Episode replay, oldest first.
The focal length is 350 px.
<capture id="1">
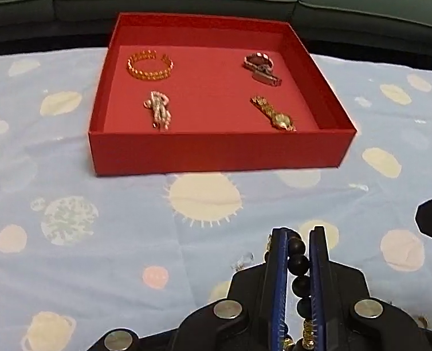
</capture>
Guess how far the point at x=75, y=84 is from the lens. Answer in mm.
The camera is 393 mm from the point at x=75, y=84.

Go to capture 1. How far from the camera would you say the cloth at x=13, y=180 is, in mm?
About 293 mm from the camera.

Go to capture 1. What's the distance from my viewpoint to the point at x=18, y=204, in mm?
Somewhere near 277 mm.

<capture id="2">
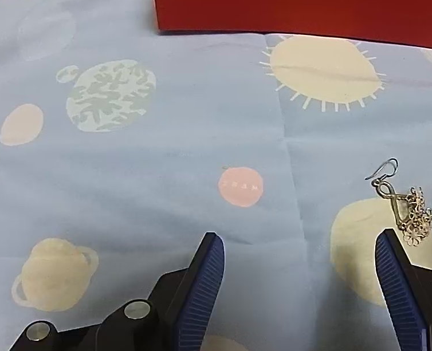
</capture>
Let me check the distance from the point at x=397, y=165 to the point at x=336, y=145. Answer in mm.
Estimated: 32 mm.

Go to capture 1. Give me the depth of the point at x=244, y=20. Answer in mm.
About 452 mm from the camera.

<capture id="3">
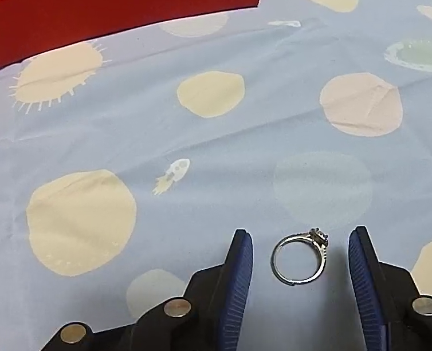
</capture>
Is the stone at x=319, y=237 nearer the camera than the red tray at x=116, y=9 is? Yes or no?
Yes

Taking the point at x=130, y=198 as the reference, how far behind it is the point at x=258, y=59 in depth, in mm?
Around 42 mm, I think.

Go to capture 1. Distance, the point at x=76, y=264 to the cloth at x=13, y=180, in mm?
About 111 mm, straight-line.

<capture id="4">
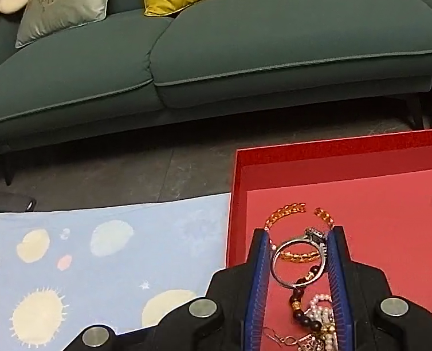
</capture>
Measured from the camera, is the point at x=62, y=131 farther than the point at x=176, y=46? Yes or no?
Yes

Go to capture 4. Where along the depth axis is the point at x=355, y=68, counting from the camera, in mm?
Depth: 717 mm.

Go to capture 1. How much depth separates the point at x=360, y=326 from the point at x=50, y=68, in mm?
By about 343 mm.

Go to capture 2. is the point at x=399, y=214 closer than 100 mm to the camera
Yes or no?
No

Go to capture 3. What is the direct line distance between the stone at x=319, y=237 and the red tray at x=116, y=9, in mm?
About 181 mm.

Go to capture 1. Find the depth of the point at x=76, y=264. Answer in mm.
The depth is 249 mm.

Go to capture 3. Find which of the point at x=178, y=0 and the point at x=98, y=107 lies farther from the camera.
The point at x=178, y=0 is the farther one.

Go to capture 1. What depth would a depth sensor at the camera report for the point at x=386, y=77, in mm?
Estimated at 496 mm.

